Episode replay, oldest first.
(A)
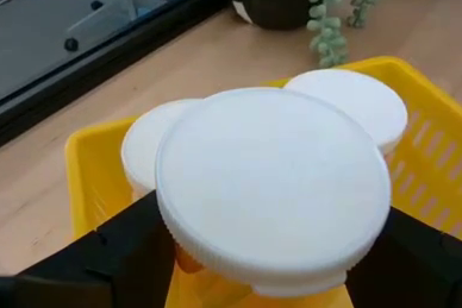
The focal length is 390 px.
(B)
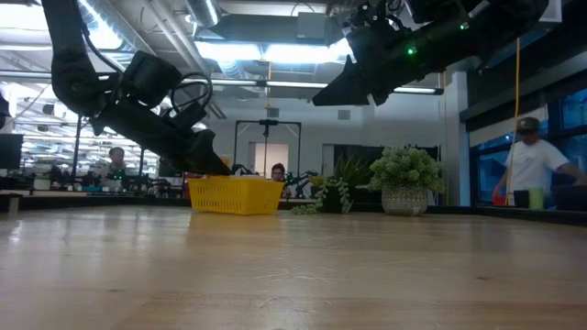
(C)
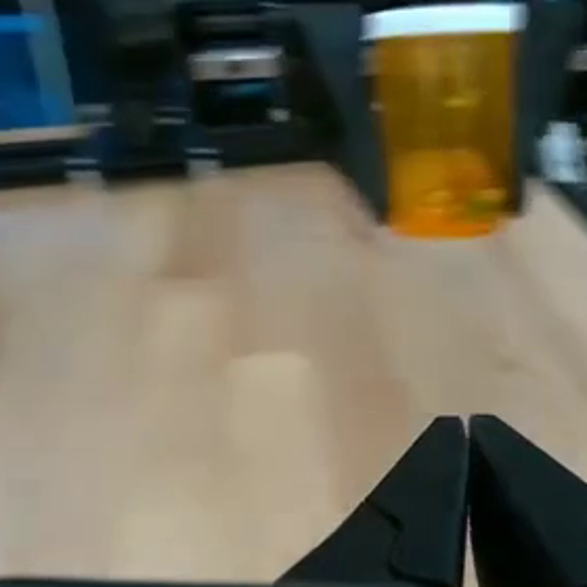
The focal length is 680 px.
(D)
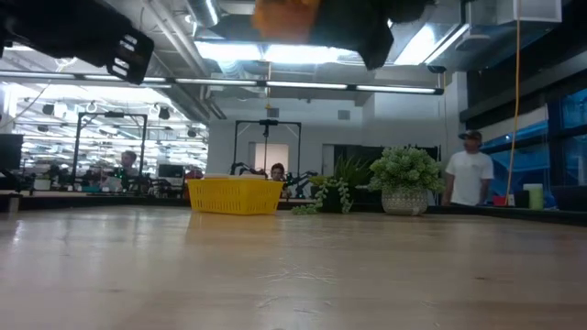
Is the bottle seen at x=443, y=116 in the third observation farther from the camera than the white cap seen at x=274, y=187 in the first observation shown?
Yes.
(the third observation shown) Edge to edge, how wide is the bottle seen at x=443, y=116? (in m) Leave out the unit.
0.042
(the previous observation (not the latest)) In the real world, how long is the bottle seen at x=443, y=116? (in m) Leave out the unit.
0.067
